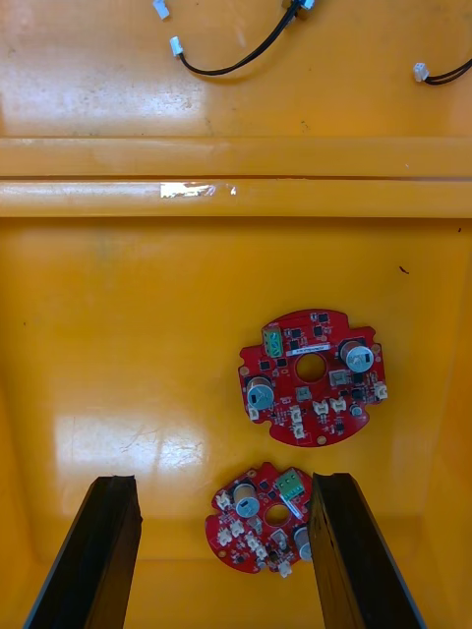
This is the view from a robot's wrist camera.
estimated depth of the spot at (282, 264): 233mm
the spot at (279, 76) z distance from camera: 202mm
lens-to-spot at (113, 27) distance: 195mm
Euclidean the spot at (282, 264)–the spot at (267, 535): 200mm
